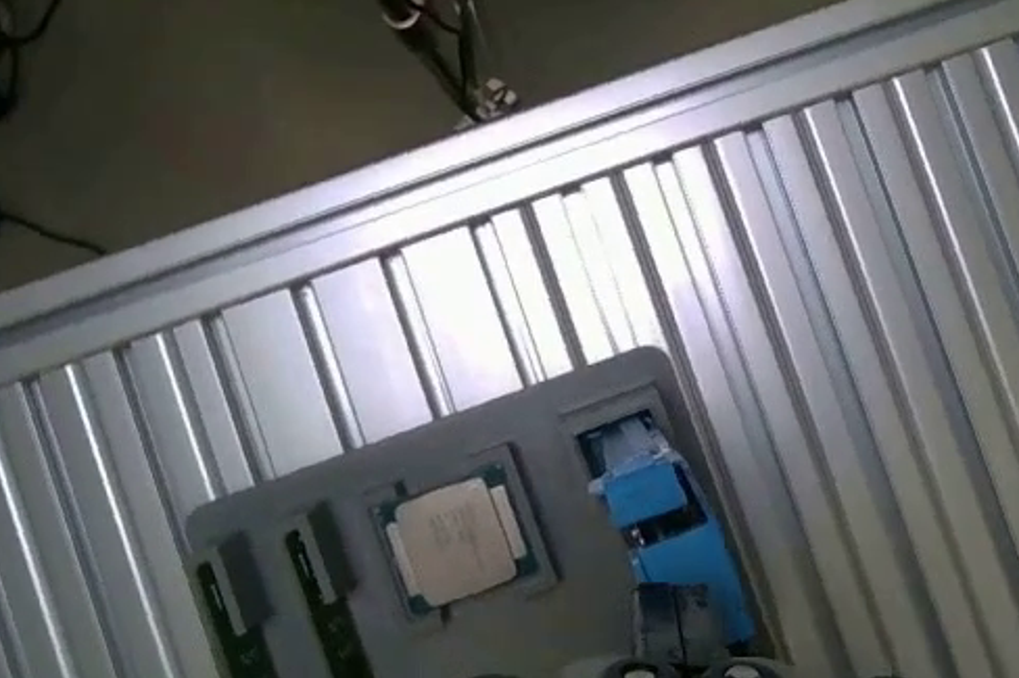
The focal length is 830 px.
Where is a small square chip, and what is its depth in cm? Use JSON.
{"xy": [458, 541], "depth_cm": 31.1}
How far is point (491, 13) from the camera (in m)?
1.174
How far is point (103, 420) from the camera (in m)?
0.337
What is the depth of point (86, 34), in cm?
119.2
